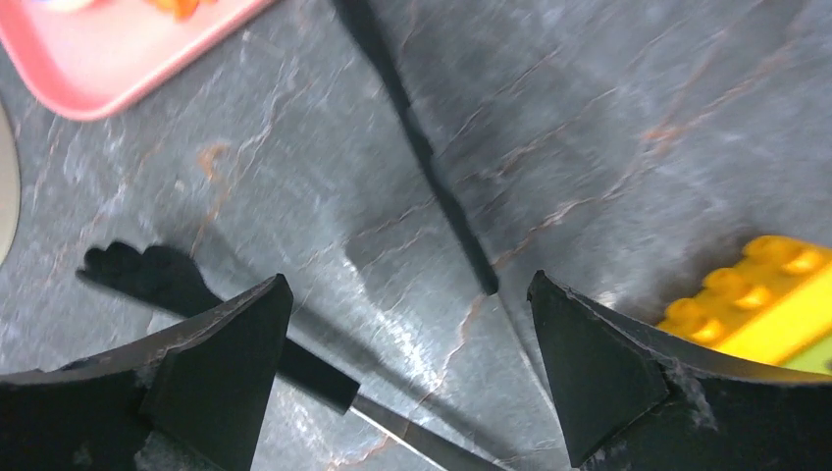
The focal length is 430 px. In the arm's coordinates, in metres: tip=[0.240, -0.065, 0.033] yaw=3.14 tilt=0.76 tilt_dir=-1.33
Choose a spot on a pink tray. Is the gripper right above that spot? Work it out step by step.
Pink tray: at (93, 56)
Where the gripper would land: (424, 268)
Gap right in the image ≈ -0.149 m
Gap up in the image ≈ 0.091 m
Image right, in the arm's axes = (cos(yaw), sin(yaw)) = (cos(3.14), sin(3.14)) = (-1.000, 0.002)
Image up, in the arm's axes = (-sin(yaw), cos(yaw)) = (-0.002, -1.000)
Move = gap right × image right + gap up × image up = -0.149 × (-1.000, 0.002) + 0.091 × (-0.002, -1.000) = (0.149, -0.091) m
Target = tip + move = (0.240, -0.065) + (0.149, -0.091) = (0.389, -0.156) m
Distance to move = √(0.149² + (-0.091)²) = 0.175 m
Lined up (within 0.02 m)? 0.175 ≥ 0.02, so no
